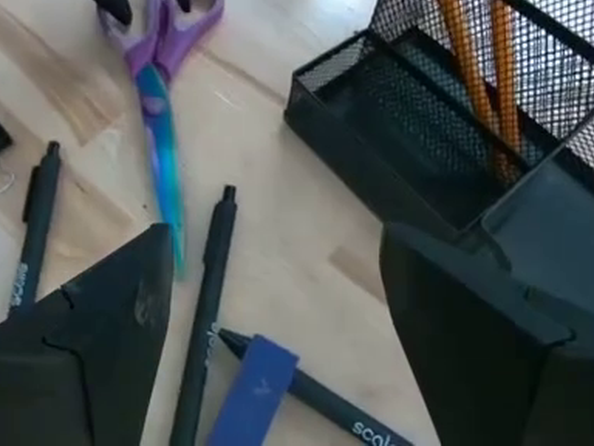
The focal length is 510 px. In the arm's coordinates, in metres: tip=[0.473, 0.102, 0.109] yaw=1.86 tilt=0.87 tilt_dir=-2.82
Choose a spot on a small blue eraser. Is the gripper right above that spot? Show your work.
Small blue eraser: pixel (262, 383)
Going straight down, the gripper lands at: (274, 343)
Offset right in the image: about -0.006 m
Offset up in the image: about -0.015 m
Image right, in the arm's axes = (cos(yaw), sin(yaw)) = (cos(1.86), sin(1.86)) = (-0.285, 0.958)
Image up, in the arm's axes = (-sin(yaw), cos(yaw)) = (-0.958, -0.285)
Move = offset right * image right + offset up * image up = -0.006 * (-0.285, 0.958) + (-0.015) * (-0.958, -0.285) = (0.016, -0.001) m
New position = tip + move = (0.473, 0.102) + (0.016, -0.001) = (0.489, 0.101) m
Distance to move = sqrt(0.016^2 + (-0.001)^2) = 0.016 m
Lined up (within 0.02 m)? 0.016 < 0.02, so yes
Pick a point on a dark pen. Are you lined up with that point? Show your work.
Dark pen: pixel (316, 397)
Going straight down, the gripper lands at: (274, 343)
Offset right in the image: about 0.016 m
Offset up in the image: about -0.020 m
Image right, in the arm's axes = (cos(yaw), sin(yaw)) = (cos(1.86), sin(1.86)) = (-0.285, 0.958)
Image up, in the arm's axes = (-sin(yaw), cos(yaw)) = (-0.958, -0.285)
Move = offset right * image right + offset up * image up = 0.016 * (-0.285, 0.958) + (-0.020) * (-0.958, -0.285) = (0.015, 0.021) m
New position = tip + move = (0.473, 0.102) + (0.015, 0.021) = (0.488, 0.123) m
Distance to move = sqrt(0.015^2 + 0.021^2) = 0.026 m
Lined up (within 0.02 m)? 0.026 >= 0.02, so no
